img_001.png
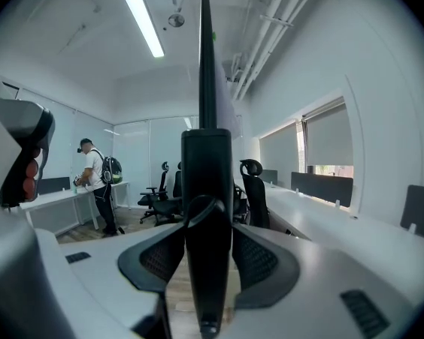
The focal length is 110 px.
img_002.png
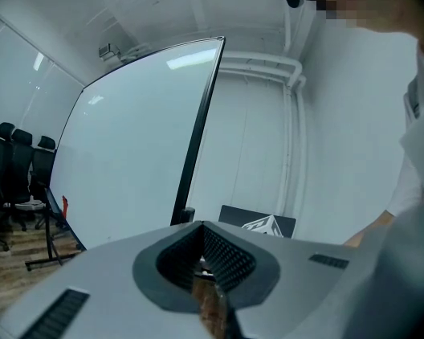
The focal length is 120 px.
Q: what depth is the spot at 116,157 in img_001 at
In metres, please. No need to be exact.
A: 2.4 m
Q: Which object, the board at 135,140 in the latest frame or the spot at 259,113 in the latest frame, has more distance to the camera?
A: the spot at 259,113 in the latest frame
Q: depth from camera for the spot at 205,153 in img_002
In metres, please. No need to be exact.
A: 1.4 m
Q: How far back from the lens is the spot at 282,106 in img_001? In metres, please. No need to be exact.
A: 1.4 m
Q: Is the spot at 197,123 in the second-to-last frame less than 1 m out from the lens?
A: nope
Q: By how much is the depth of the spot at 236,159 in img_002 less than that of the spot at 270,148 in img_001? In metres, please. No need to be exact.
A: 0.7 m
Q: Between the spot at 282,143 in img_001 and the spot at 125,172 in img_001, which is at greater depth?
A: the spot at 125,172 in img_001
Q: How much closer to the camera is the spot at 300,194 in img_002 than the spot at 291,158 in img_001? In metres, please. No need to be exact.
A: 0.4 m
